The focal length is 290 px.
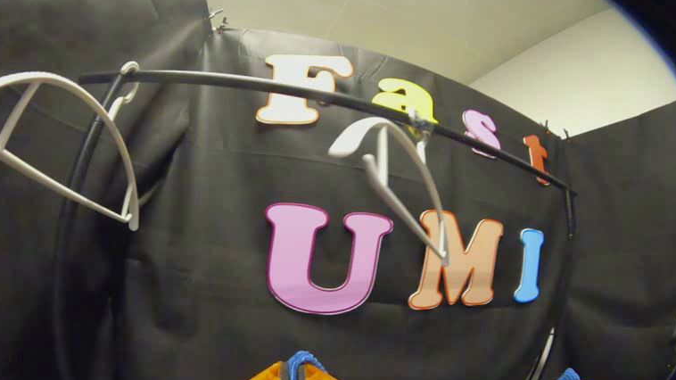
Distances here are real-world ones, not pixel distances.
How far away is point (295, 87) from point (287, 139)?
0.44m

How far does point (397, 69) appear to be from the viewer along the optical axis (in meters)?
0.93

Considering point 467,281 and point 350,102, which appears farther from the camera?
point 467,281

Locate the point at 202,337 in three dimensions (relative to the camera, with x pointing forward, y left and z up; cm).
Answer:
(48.6, 28.6, -35.8)

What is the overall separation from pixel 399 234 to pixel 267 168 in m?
0.38

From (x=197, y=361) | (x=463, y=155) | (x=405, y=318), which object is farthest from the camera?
(x=463, y=155)

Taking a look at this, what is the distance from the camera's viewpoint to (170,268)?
519 mm

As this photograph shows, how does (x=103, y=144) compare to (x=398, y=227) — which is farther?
(x=398, y=227)

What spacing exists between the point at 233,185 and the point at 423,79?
773mm

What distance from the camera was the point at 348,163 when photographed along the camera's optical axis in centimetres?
73.1

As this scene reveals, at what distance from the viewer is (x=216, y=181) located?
25.23 inches

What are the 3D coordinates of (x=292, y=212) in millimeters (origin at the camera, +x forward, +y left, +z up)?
(662, 108, -60)

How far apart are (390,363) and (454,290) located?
0.886 ft

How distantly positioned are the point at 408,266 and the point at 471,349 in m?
0.35

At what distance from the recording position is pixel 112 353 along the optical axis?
36.3 cm

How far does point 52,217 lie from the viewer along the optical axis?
8.95 inches

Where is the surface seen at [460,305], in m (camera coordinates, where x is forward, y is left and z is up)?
(0.659, -0.344, -0.332)

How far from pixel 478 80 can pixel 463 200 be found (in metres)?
1.93

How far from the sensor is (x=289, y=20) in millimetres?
1688

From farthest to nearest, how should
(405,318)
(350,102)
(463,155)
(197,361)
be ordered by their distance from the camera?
(463,155) → (405,318) → (197,361) → (350,102)

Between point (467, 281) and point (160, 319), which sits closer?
point (160, 319)

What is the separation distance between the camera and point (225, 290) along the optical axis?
1.815 ft

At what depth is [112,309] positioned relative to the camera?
416 millimetres
